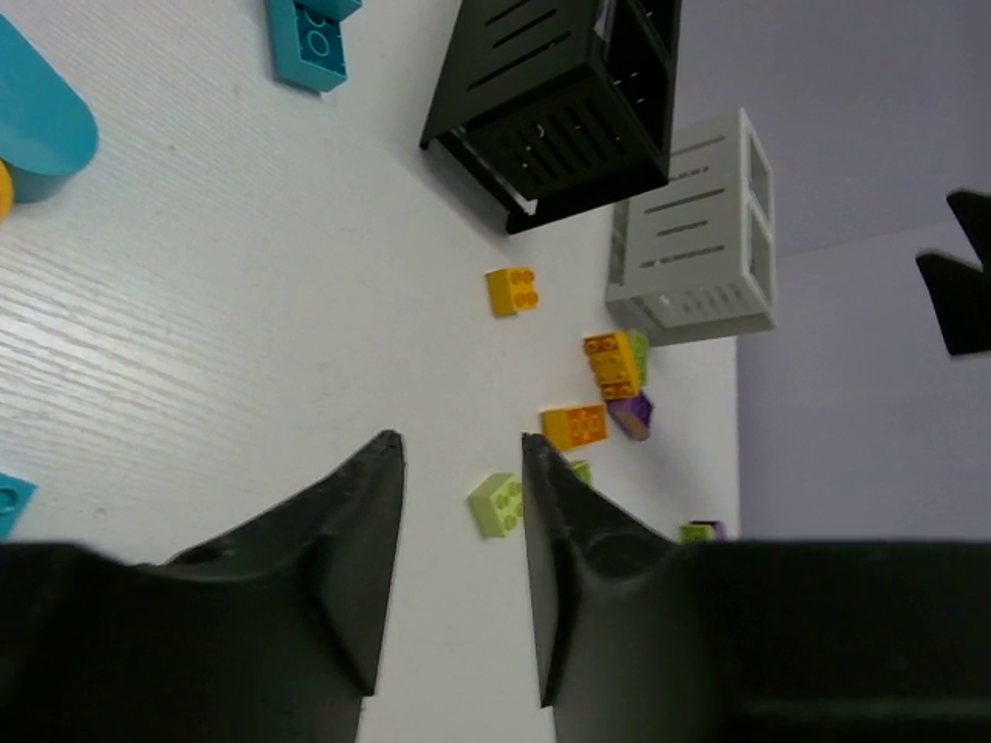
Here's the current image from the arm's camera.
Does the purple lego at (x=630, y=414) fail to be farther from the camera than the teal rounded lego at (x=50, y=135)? no
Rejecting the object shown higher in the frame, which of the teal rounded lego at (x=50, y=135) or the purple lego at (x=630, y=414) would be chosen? the purple lego
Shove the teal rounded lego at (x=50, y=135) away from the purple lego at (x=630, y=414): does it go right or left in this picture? left
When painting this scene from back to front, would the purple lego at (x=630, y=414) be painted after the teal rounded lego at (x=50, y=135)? no
